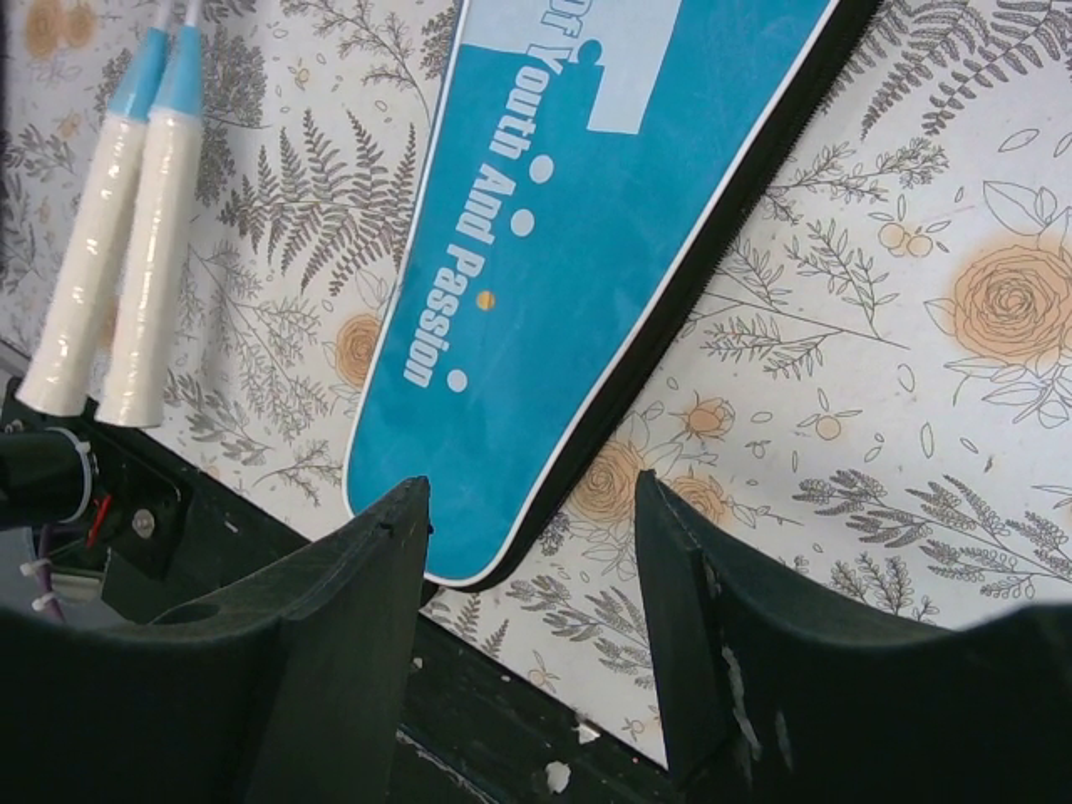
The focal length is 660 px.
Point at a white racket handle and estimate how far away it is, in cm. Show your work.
Location: (131, 401)
Edges: (127, 426), (183, 116)
Apparent span = √((183 - 127)² + (426 - 116)²) = 315 px
Real span ≈ 16.3 cm
Distance from the camera = focal length · real span / apparent span = 660 · 16.3 / 315 = 34.2 cm
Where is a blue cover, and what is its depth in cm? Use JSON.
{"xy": [597, 124], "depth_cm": 27.7}
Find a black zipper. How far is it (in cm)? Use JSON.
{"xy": [846, 25], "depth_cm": 23.9}
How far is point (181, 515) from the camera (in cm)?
41.7
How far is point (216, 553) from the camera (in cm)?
40.9
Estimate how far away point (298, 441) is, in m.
0.374
